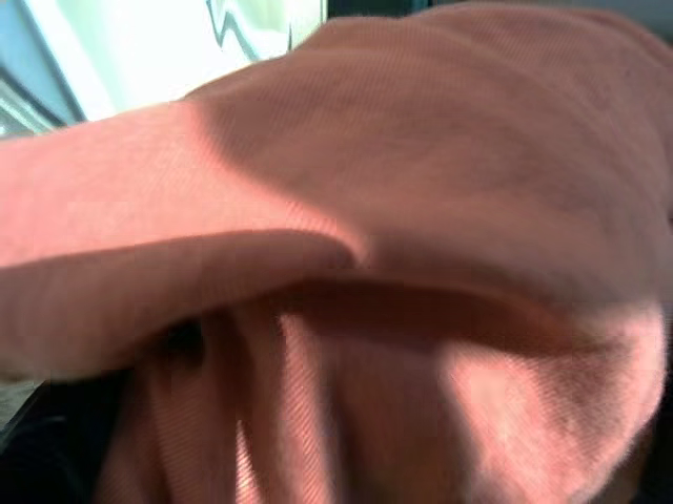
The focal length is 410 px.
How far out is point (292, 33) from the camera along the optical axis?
25.3 cm
